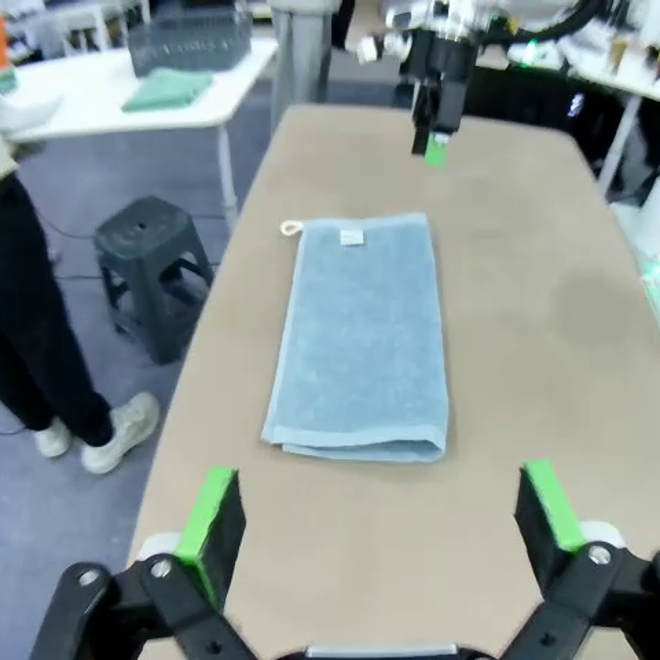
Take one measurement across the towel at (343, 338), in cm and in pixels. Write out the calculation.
True span ≈ 17.8 cm
Edge pixels: (282, 338), (442, 338)
Apparent span = 442 - 282 = 160 px
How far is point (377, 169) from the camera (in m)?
0.786
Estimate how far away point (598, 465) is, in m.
0.472
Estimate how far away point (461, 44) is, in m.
0.521
